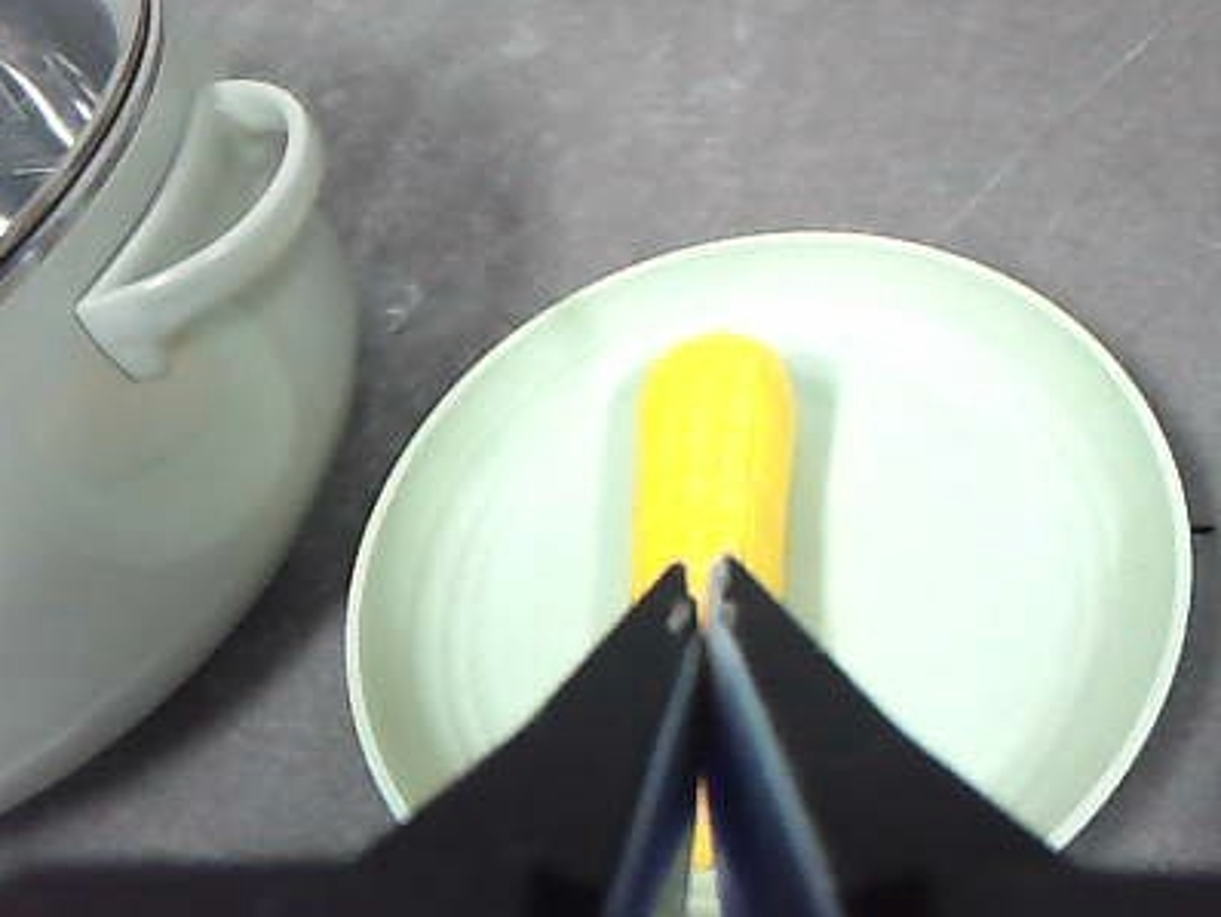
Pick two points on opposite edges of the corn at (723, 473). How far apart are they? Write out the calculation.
Real size ~ 3.6 cm
Edges: (638, 469), (786, 476)
Size in pixels = sqrt((786 - 638)**2 + (476 - 469)**2) = 148 px
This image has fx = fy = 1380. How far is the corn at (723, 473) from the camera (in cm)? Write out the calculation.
Depth = focal length * real size / size in pixels = 1380 * 3.6 / 148 = 33.6 cm
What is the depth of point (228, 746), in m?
0.35
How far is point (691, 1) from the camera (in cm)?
52.3
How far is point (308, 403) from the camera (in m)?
0.35
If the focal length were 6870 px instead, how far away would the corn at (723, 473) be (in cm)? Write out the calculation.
Depth = focal length * real size / size in pixels = 6870 * 3.6 / 148 = 167.1 cm
